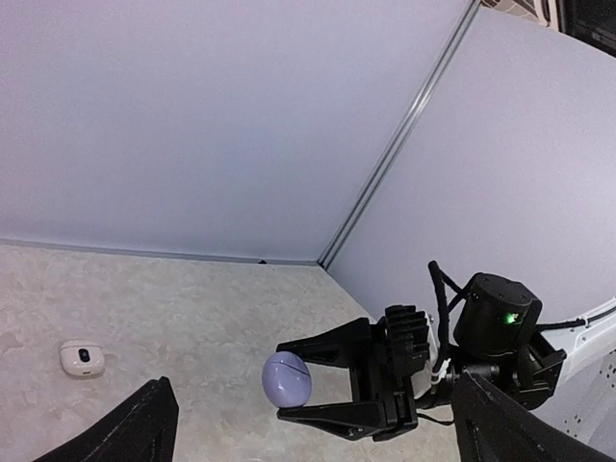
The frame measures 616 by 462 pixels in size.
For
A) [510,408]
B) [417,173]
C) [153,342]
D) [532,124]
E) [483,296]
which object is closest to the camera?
[510,408]

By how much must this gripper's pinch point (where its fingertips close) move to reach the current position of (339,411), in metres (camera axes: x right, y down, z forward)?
(0.021, 0.082, 0.133)

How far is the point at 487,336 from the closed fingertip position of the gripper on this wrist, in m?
0.223

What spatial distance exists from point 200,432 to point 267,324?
0.903ft

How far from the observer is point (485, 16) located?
75.9 centimetres

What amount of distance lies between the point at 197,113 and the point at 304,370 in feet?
1.484

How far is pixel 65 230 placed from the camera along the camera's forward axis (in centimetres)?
47.8

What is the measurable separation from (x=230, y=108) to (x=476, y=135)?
61.2 cm

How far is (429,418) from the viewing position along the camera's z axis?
1.775 feet

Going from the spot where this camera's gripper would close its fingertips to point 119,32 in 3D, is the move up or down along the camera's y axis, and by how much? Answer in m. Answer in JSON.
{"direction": "up", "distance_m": 0.331}

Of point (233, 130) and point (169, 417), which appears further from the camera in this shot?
point (233, 130)

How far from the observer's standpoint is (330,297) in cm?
82.3

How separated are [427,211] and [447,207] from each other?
0.178 feet

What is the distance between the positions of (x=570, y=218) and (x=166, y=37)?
873mm

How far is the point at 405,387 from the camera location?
0.234m

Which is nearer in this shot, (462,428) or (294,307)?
(462,428)

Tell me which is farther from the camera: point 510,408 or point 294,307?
point 294,307

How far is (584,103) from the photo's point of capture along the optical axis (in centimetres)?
59.3

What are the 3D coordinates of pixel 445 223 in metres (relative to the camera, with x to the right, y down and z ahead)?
(0.347, -0.021, 0.822)

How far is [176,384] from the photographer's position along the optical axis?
0.377m

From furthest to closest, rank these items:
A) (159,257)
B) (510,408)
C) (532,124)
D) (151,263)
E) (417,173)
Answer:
(417,173)
(532,124)
(159,257)
(151,263)
(510,408)

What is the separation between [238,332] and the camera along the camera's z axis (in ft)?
1.754

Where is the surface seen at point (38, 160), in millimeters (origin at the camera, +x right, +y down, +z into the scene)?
(-407, -107, 389)

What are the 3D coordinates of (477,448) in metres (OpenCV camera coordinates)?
(0.047, 0.060, 0.073)

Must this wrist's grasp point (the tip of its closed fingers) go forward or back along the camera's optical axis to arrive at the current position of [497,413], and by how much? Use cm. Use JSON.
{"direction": "back", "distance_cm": 2.9}

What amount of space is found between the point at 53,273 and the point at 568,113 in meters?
1.088

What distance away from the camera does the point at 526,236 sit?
0.685 m
